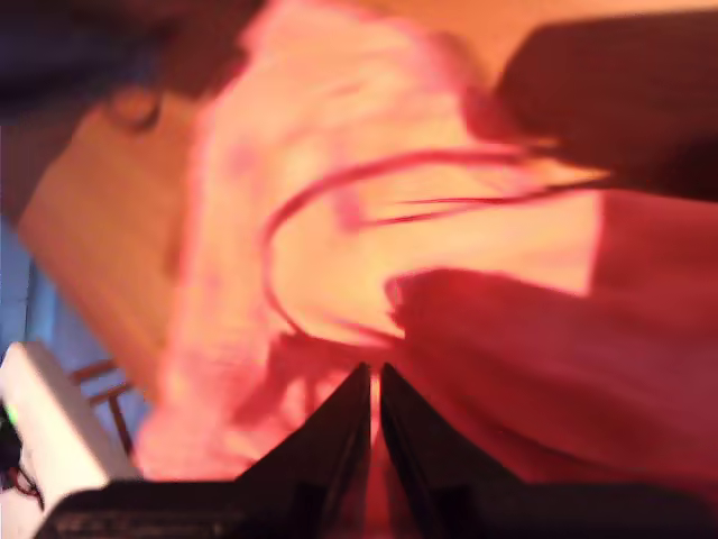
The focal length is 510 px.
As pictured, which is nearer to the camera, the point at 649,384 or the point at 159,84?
the point at 649,384

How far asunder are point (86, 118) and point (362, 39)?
0.223 m

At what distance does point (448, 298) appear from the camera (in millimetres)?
174

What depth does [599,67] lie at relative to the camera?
137 mm

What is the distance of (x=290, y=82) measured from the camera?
209 mm

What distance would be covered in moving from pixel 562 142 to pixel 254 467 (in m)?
0.118

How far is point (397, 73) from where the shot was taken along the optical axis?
0.578ft

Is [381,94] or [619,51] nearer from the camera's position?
[619,51]

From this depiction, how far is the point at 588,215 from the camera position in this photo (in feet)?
0.468

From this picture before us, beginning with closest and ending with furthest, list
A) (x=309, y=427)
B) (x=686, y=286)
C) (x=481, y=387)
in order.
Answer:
(x=309, y=427), (x=686, y=286), (x=481, y=387)

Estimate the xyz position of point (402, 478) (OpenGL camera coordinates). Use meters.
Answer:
(0.007, -0.039, -0.094)

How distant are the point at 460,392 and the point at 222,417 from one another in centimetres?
14.2

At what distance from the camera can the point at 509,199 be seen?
0.514 ft

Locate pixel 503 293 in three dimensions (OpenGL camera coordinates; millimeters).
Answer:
(43, -8, -161)

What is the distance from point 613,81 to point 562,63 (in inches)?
0.59

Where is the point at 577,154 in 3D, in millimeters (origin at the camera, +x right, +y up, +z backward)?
(59, 32, -143)

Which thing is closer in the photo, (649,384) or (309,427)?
(309,427)

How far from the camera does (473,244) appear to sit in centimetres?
16.6

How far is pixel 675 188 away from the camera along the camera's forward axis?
129mm

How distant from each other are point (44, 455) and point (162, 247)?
0.793 ft

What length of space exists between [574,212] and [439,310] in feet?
0.182

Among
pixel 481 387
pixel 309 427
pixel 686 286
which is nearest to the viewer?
pixel 309 427

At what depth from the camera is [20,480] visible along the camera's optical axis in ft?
1.397
